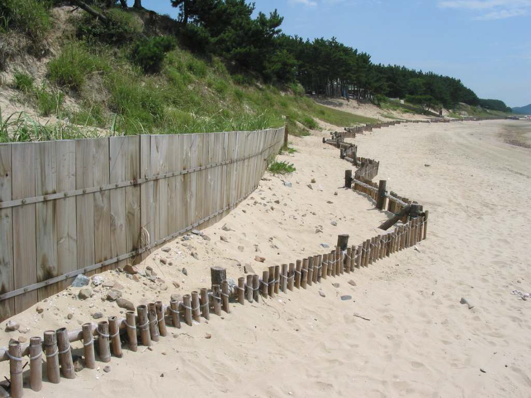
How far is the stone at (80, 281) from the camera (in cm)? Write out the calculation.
Opposite edges: (72, 281), (89, 281)
Real span ≈ 16.5 cm
Span in pixels = 89 − 72 = 17 px
Focal length ≈ 460 px
Depth = focal length × real span / span in pixels = 460 × 16.5 / 17 = 446.5 cm
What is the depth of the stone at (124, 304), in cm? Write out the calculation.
Opposite edges: (115, 300), (135, 308)
Real span ≈ 20.3 cm
Span in pixels = √((135 − 115)² + (308 − 300)²) = 22 px
Depth = focal length × real span / span in pixels = 460 × 20.3 / 22 = 424.5 cm
